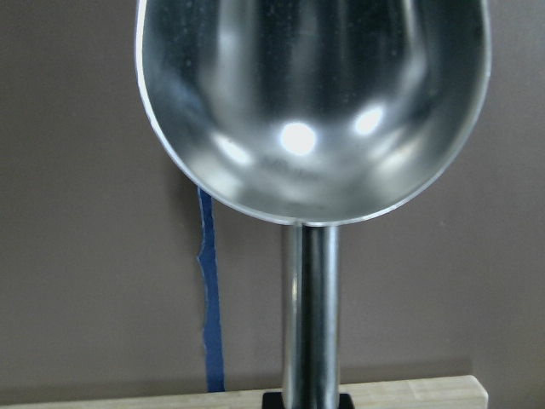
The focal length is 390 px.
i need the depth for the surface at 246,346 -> around 8.6 inches
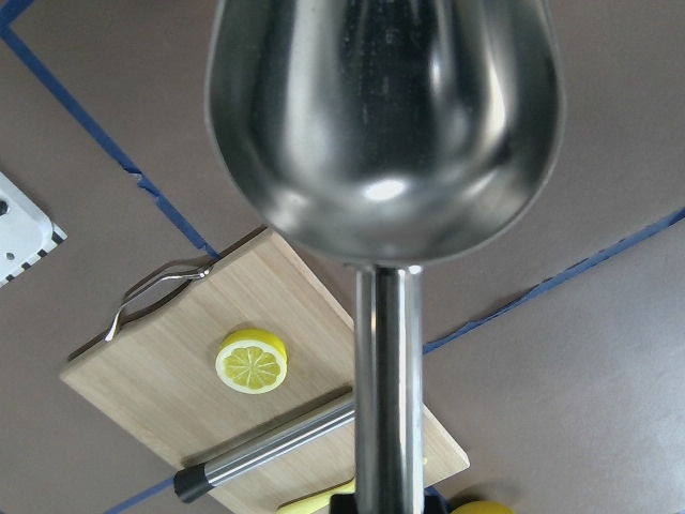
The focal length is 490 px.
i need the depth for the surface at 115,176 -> around 14.5 inches
